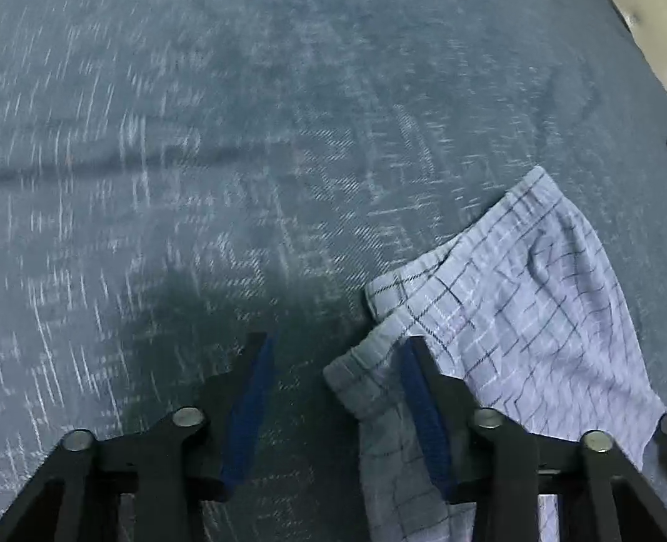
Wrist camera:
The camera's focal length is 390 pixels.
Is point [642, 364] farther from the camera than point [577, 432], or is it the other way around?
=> Point [642, 364].
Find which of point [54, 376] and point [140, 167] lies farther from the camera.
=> Point [140, 167].
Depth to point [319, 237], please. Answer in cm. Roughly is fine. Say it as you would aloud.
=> Sixteen centimetres.
